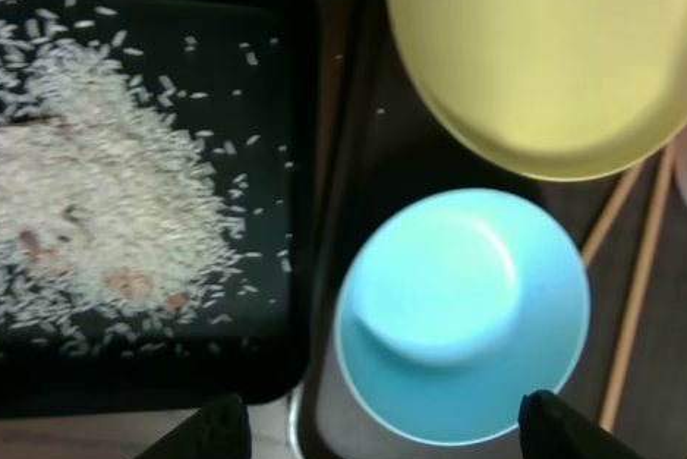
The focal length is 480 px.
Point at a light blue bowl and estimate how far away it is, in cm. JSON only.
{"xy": [463, 305], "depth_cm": 26.2}
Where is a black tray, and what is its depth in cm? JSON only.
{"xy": [242, 357], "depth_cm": 24.1}
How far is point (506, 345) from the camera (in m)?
0.261
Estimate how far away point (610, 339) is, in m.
0.286
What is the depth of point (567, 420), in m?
0.078
